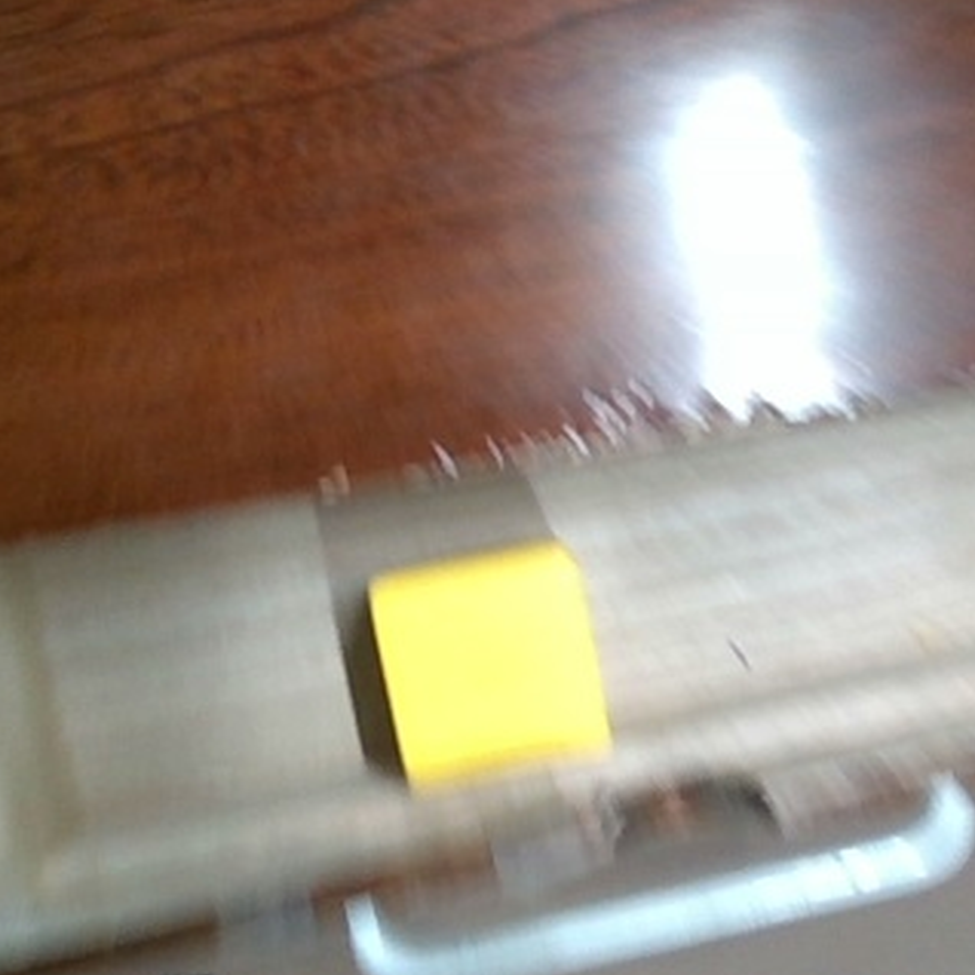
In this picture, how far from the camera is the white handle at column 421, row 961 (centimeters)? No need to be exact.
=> Around 30 cm.
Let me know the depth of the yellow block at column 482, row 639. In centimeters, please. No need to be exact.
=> Around 31 cm.
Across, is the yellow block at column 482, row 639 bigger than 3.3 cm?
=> Yes.
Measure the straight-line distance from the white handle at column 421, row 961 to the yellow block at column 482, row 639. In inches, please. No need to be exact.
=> Around 3 in.
